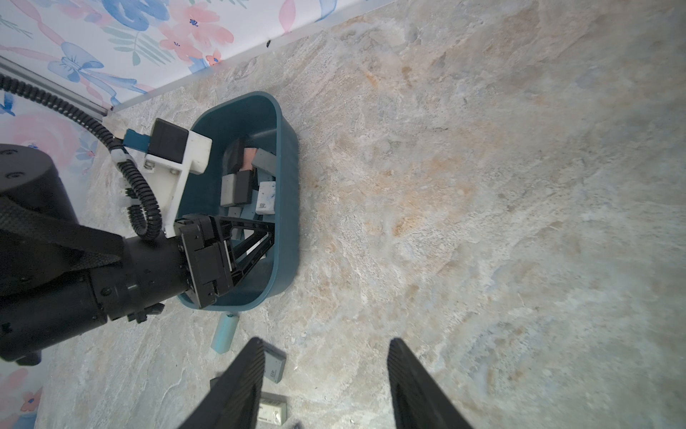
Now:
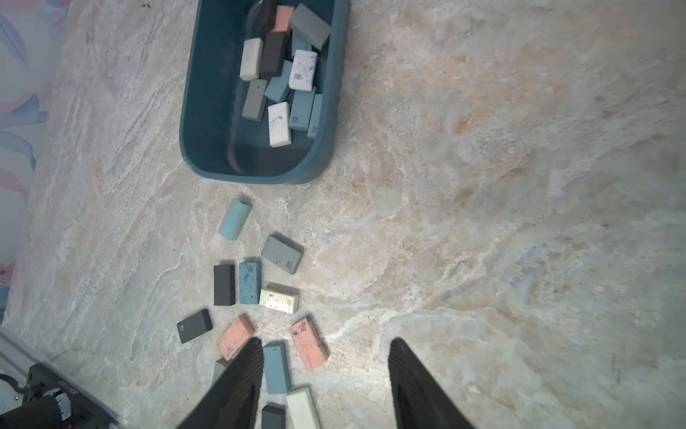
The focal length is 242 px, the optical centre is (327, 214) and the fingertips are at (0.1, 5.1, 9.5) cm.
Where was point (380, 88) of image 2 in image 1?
[330, 202]
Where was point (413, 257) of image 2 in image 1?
[380, 354]
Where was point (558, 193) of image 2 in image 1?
[489, 282]
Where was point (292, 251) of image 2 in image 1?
[274, 360]
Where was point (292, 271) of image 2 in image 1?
[276, 380]
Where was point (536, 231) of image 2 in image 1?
[479, 320]
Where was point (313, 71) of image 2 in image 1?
[274, 198]
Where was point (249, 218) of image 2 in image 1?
[238, 328]
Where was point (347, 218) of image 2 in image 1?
[319, 321]
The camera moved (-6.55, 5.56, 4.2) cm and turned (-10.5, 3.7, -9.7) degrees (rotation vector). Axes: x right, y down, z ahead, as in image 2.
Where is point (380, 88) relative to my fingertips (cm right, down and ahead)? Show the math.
Match in image 1: (330, 202)
Lens distortion: small, but non-square pixels can throw off triangulation
Depth by eye ≈ 25.7 cm
Right of the camera ≈ 5.7 cm
Down from the camera ≈ -12.6 cm
From the fingertips = (right, down, depth) - fingertips = (5.7, -12.6, 25.7) - (0.1, 5.1, 9.5) = (5.6, -17.7, 16.2) cm
Between the fingers? no
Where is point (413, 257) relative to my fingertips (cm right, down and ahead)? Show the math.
Match in image 1: (380, 354)
Lens distortion: small
With the camera's turn undone = (380, 354) rotated by (10.5, -3.7, 9.7) degrees = (342, 304)
Disparity in x = 342 - 413 = -71 px
Pixels from centre = 342 - 327 = 15 px
Depth = (focal length × move right - pixels from centre × move ahead) / disparity = (242 × (-6.55) - 15 × 4.2) / (-71) = (-1585.1 - 63) / (-71) = -1648.1 / (-71) = 23.2 cm
Right of the camera ≈ 8.3 cm
Down from the camera ≈ 3.9 cm
From the fingertips = (right, down, depth) - fingertips = (8.3, 3.9, 23.2) - (0.1, 5.1, 9.5) = (8.2, -1.2, 13.7) cm
Between the fingers? no
